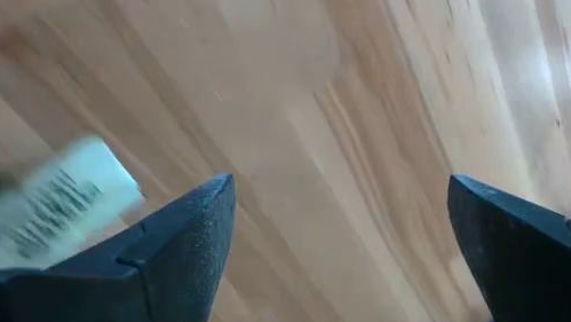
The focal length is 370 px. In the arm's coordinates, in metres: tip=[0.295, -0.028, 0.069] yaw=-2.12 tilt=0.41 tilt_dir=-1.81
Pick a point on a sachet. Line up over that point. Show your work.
Sachet: at (63, 199)
Going straight down, the gripper lands at: (268, 126)
Offset right in the image ≈ -0.087 m
Offset up in the image ≈ -0.018 m
Image right, in the arm's axes = (cos(yaw), sin(yaw)) = (cos(-2.12), sin(-2.12)) = (-0.522, -0.853)
Image up, in the arm's axes = (-sin(yaw), cos(yaw)) = (0.853, -0.522)
Move = offset right × image right + offset up × image up = -0.087 × (-0.522, -0.853) + (-0.018) × (0.853, -0.522) = (0.030, 0.084) m
Target = tip + move = (0.295, -0.028) + (0.030, 0.084) = (0.325, 0.056) m
Distance to move = √(0.030² + 0.084²) = 0.089 m
Already lined up (within 0.02 m)? 0.089 ≥ 0.02, so no
